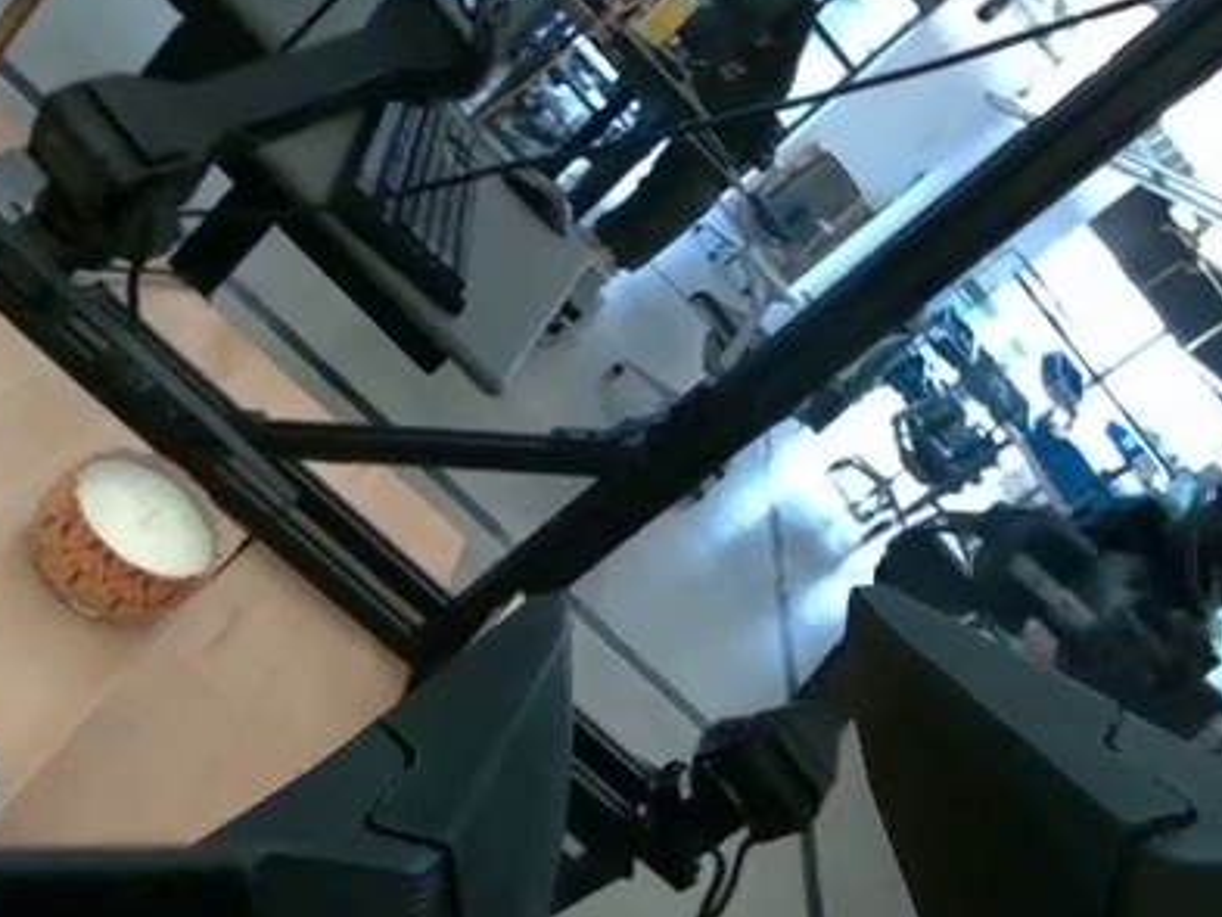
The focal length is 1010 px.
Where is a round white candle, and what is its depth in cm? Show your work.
Pixel: (141, 511)
Opposite edges: (83, 466), (209, 567)
Size in pixels = sqrt((209 - 83)^2 + (567 - 466)^2) = 161 px
True size ≈ 5.7 cm
Depth = focal length * true size / size in pixels = 1010 * 5.7 / 161 = 35.8 cm
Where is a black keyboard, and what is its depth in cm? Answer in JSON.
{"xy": [418, 144], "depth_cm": 110.7}
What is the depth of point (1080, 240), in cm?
453.1
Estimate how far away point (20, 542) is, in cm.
36.3
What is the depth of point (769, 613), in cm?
395.4
